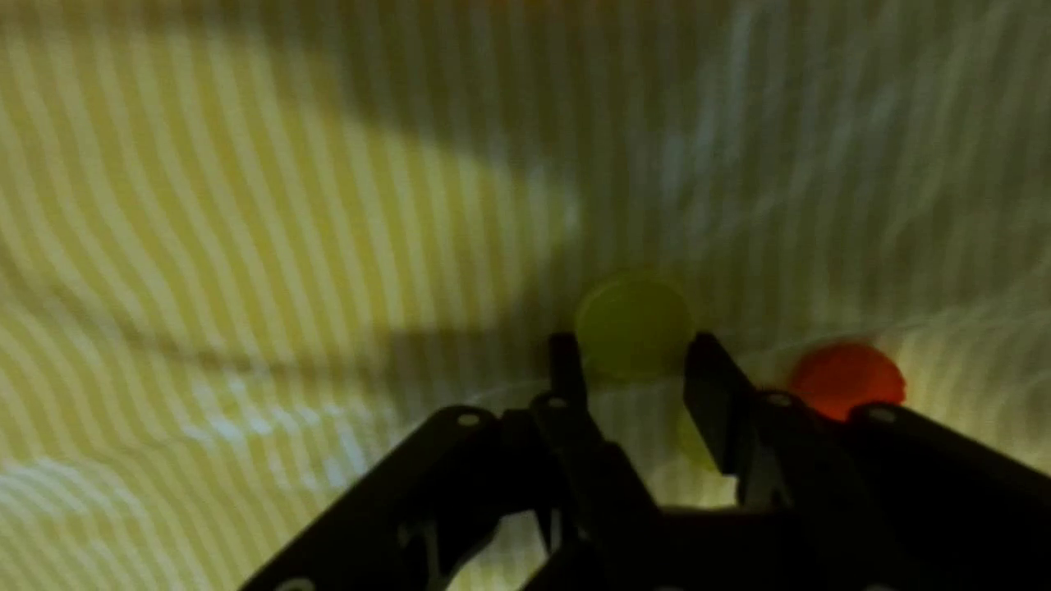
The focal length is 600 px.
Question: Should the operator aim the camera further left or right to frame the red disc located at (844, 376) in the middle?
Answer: right

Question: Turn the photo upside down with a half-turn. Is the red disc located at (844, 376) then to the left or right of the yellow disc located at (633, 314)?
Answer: left

